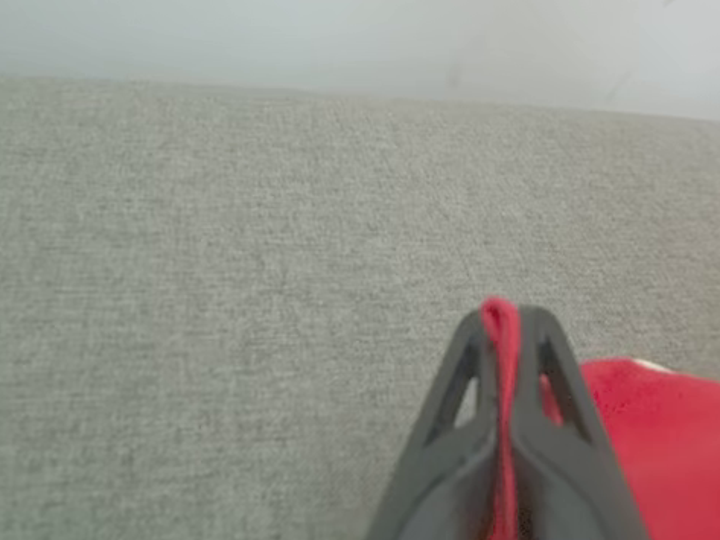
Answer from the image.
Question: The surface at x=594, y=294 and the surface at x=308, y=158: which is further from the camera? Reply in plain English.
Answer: As for the surface at x=594, y=294 and the surface at x=308, y=158, the farther away is the surface at x=308, y=158.

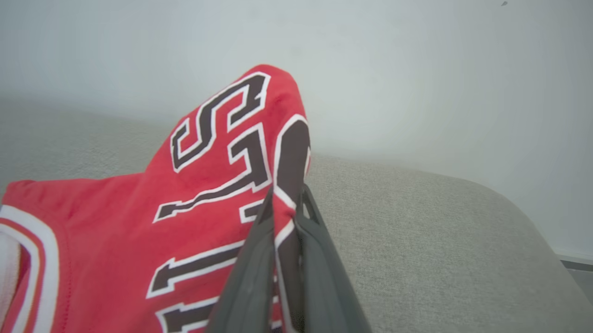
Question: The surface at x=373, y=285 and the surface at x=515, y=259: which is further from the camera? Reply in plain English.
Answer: As for the surface at x=373, y=285 and the surface at x=515, y=259, the farther away is the surface at x=515, y=259.

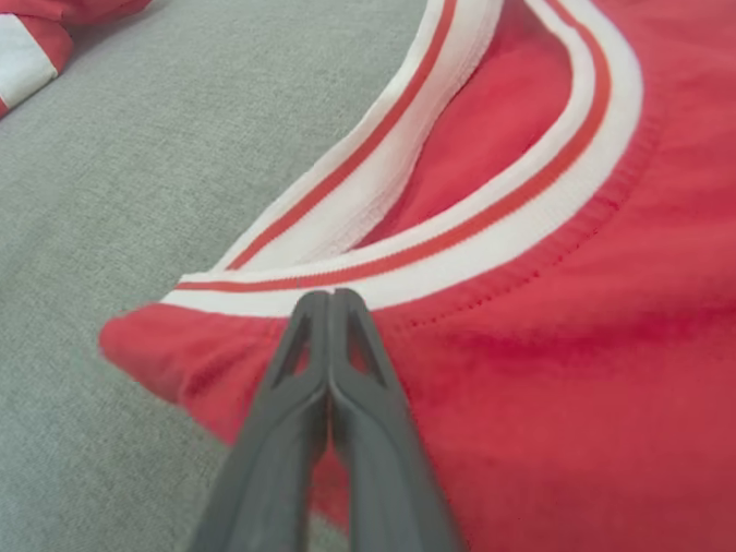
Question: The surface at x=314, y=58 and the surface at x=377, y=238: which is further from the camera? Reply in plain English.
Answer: As for the surface at x=314, y=58 and the surface at x=377, y=238, the farther away is the surface at x=314, y=58.

